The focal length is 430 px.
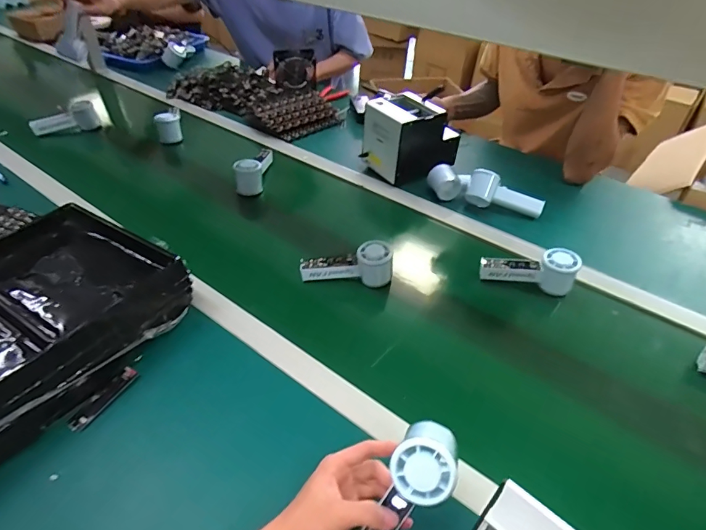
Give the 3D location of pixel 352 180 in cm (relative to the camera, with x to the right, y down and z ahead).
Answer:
(-0.1, -18.6, 94.6)

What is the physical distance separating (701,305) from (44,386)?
3.344 feet

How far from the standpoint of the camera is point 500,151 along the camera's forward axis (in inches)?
44.98

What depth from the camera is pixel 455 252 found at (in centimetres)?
123.7

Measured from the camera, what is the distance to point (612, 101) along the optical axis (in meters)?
0.83

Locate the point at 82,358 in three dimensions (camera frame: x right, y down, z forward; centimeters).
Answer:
(-33.3, 11.4, 52.9)

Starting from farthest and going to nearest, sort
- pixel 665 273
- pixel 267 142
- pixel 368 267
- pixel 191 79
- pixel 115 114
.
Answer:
pixel 115 114, pixel 191 79, pixel 267 142, pixel 665 273, pixel 368 267

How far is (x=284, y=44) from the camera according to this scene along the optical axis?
1.41m

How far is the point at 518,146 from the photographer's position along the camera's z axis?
3.767 feet

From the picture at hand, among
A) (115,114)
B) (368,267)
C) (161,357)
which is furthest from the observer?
(115,114)

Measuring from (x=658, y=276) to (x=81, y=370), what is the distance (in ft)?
3.13

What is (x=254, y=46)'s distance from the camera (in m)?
1.36

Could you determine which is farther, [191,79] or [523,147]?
[191,79]

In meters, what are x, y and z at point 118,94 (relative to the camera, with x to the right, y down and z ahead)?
(-0.800, -0.583, 1.469)

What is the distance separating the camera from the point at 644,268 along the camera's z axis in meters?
0.81

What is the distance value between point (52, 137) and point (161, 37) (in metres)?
0.57

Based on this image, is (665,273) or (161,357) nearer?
(161,357)

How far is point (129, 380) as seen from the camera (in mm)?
576

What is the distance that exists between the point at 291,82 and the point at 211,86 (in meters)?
0.22

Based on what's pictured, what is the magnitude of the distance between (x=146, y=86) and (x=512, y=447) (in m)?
1.59

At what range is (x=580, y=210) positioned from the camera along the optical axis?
2.928ft

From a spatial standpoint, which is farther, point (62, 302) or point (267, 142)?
point (267, 142)

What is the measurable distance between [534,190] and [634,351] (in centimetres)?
40.6
